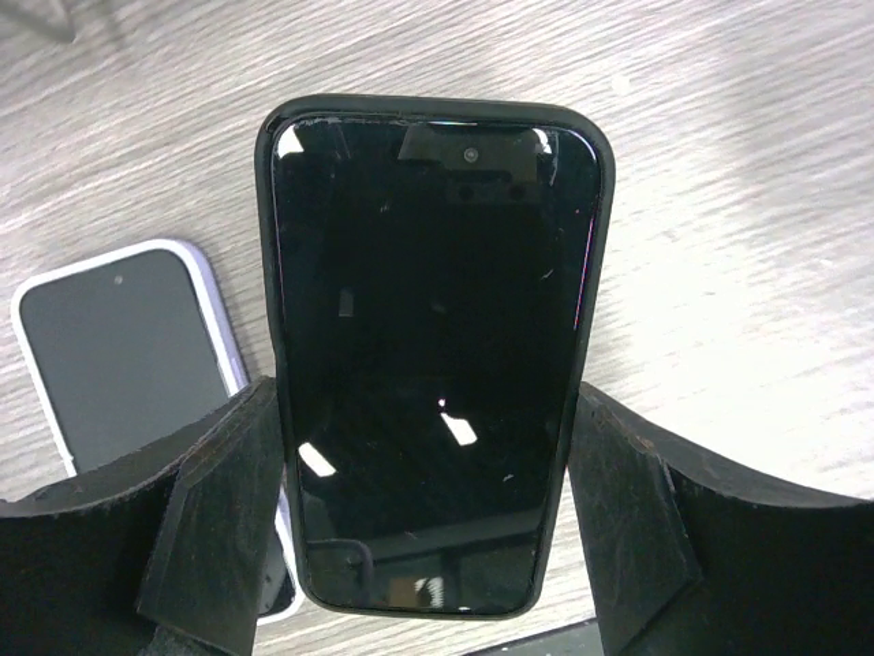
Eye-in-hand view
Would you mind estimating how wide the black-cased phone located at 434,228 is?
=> That'd be about 7.6cm.
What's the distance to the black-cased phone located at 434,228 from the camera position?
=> Roughly 12.0cm.
